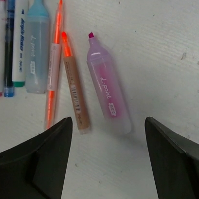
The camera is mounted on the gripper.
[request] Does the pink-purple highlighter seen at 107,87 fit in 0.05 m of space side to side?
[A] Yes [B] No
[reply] A
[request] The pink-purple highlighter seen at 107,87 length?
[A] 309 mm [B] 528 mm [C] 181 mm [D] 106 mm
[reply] D
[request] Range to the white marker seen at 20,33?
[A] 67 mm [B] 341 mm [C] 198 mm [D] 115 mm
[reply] C
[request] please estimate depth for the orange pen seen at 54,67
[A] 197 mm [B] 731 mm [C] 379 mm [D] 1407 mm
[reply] A
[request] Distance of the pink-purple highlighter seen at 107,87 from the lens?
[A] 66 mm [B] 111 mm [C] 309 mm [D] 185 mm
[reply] D
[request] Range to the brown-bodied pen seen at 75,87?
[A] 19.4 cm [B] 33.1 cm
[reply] A
